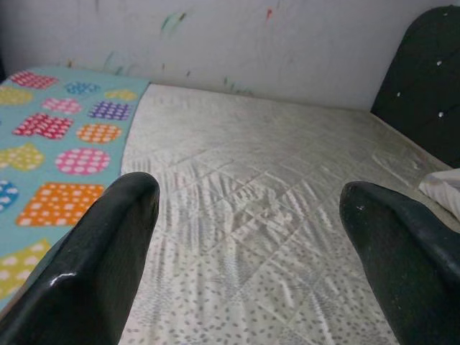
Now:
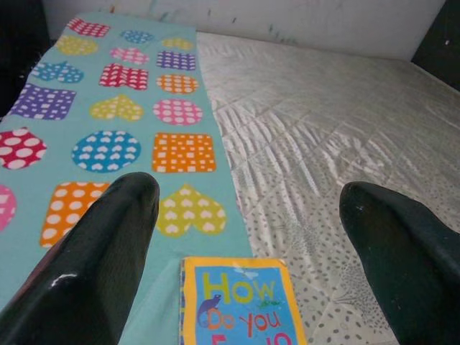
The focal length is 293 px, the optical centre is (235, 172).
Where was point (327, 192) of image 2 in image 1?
[208, 249]
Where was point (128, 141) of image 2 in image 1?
[6, 191]
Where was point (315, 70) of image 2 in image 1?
[260, 119]
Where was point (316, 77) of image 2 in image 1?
[258, 126]
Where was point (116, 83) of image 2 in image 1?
[31, 132]
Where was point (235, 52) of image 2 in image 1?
[180, 102]
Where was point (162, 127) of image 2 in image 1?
[56, 177]
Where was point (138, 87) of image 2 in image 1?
[53, 136]
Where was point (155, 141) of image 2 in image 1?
[38, 191]
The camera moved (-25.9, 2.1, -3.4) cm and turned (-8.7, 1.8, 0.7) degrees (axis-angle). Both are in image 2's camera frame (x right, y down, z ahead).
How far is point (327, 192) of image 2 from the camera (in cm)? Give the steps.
In image 1: (208, 249)
Lens distortion: small
Without the rotation = (208, 249) rotated by (8.7, -1.8, -0.7) degrees = (200, 203)
Disparity in x = 200 - 327 = -127 px
Pixels from centre = 200 - 235 = -35 px
Depth = (focal length · move right - pixels from centre · move ahead) / disparity = (293 · (-25.9) - (-35) · (-3.4)) / (-127) = (-7588.7 - 119) / (-127) = -7707.7 / (-127) = 60.7 cm
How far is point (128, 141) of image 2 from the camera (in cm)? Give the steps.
In image 1: (6, 191)
Lens distortion: small
Without the rotation = (6, 191) rotated by (8.7, -1.8, -0.7) degrees = (-9, 149)
Disparity in x = -9 - 128 = -137 px
Pixels from centre = -9 - 235 = -244 px
Depth = (focal length · move right - pixels from centre · move ahead) / disparity = (293 · (-25.9) - (-244) · (-3.4)) / (-137) = (-7588.7 - 829.6) / (-137) = -8418.3 / (-137) = 61.4 cm
